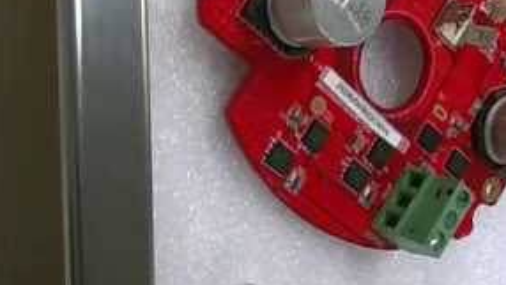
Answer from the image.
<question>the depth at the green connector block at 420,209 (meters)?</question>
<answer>Estimated at 0.141 meters.</answer>
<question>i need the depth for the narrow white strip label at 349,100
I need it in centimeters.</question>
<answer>Roughly 13.7 centimeters from the viewpoint.</answer>
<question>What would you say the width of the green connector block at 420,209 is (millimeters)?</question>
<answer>14 millimeters wide.</answer>
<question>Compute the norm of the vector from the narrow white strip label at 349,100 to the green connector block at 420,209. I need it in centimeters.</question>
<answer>Estimated: 2.6 centimeters.</answer>
